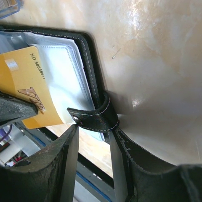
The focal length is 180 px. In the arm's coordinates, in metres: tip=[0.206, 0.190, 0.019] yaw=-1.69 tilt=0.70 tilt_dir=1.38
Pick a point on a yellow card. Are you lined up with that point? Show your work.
Yellow card: at (24, 95)
Spot straight below the gripper: (94, 127)
Error right in the picture ≈ -0.075 m
Error up in the picture ≈ 0.002 m
Picture right, in the arm's axes = (cos(yaw), sin(yaw)) = (cos(-1.69), sin(-1.69)) = (-0.119, -0.993)
Picture up, in the arm's axes = (-sin(yaw), cos(yaw)) = (0.993, -0.119)
Move = error right × picture right + error up × picture up = -0.075 × (-0.119, -0.993) + 0.002 × (0.993, -0.119) = (0.011, 0.074) m
Goal = tip + move = (0.206, 0.190) + (0.011, 0.074) = (0.217, 0.264) m
Distance to move = √(0.011² + 0.074²) = 0.075 m
Lined up (within 0.02 m)? 0.075 ≥ 0.02, so no
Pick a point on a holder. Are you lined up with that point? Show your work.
Holder: at (91, 63)
Spot straight below the gripper: (94, 127)
Error right in the picture ≈ -0.005 m
Error up in the picture ≈ 0.059 m
Picture right, in the arm's axes = (cos(yaw), sin(yaw)) = (cos(-1.69), sin(-1.69)) = (-0.119, -0.993)
Picture up, in the arm's axes = (-sin(yaw), cos(yaw)) = (0.993, -0.119)
Move = error right × picture right + error up × picture up = -0.005 × (-0.119, -0.993) + 0.059 × (0.993, -0.119) = (0.059, -0.002) m
Goal = tip + move = (0.206, 0.190) + (0.059, -0.002) = (0.265, 0.188) m
Distance to move = √(0.059² + (-0.002)²) = 0.059 m
Lined up (within 0.02 m)? 0.059 ≥ 0.02, so no
